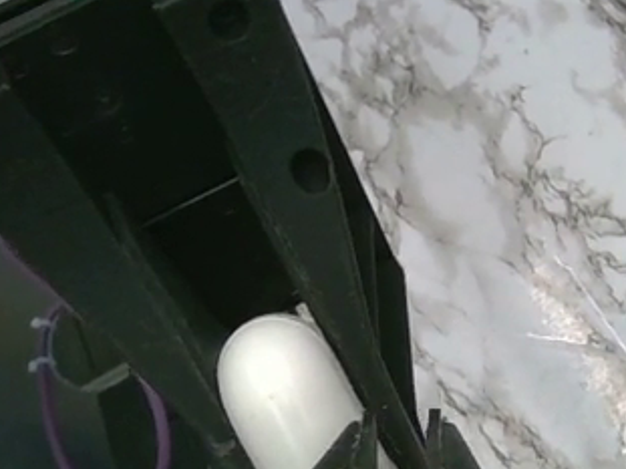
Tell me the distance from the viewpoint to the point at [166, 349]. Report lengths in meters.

I'd estimate 0.17 m.

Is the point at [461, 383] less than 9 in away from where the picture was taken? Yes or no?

No.

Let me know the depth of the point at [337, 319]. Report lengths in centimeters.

17 cm.

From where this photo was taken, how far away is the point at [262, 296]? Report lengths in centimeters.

Depth: 22 cm.

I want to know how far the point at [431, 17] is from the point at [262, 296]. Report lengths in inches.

I'd say 19 in.

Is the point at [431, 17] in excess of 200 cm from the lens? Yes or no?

No.

